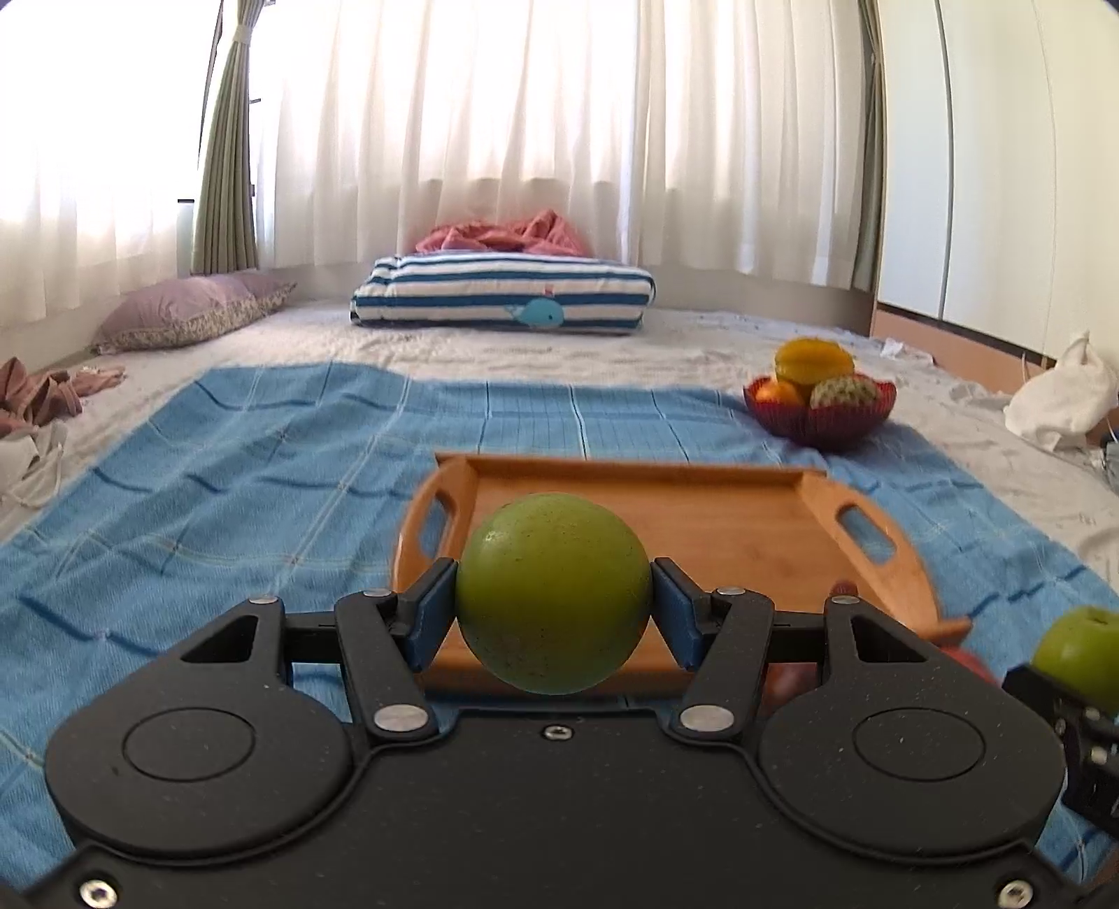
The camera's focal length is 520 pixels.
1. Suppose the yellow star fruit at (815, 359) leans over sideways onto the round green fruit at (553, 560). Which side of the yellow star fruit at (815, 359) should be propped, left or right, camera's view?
left
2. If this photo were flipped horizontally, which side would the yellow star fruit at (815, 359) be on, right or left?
left
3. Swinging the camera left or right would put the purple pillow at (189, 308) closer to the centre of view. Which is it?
left
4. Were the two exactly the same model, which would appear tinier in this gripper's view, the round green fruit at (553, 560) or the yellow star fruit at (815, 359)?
the yellow star fruit
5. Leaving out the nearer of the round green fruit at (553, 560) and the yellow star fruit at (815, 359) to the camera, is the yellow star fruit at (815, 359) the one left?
yes
